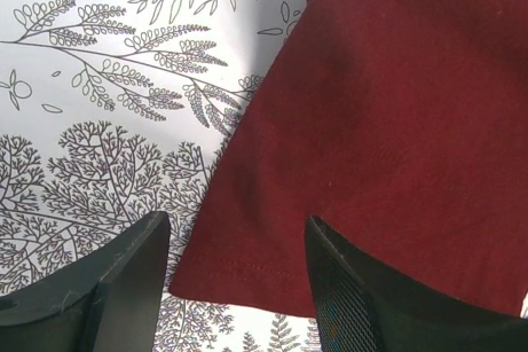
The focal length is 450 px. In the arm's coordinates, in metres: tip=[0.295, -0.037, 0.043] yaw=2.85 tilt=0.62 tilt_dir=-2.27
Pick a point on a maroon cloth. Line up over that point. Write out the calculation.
Maroon cloth: at (427, 114)
Going straight down, the gripper lands at: (214, 193)
Gap right in the picture ≈ 0.084 m
Gap up in the picture ≈ 0.029 m
Picture right, in the arm's axes = (cos(yaw), sin(yaw)) = (cos(2.85), sin(2.85)) = (-0.958, 0.287)
Picture up, in the arm's axes = (-sin(yaw), cos(yaw)) = (-0.287, -0.958)
Move = gap right * picture right + gap up * picture up = 0.084 * (-0.958, 0.287) + 0.029 * (-0.287, -0.958) = (-0.089, -0.004) m
Goal = tip + move = (0.295, -0.037) + (-0.089, -0.004) = (0.206, -0.041) m
Length of the move = sqrt((-0.089)^2 + (-0.004)^2) = 0.089 m
Lined up already (within 0.02 m)? 0.089 >= 0.02, so no
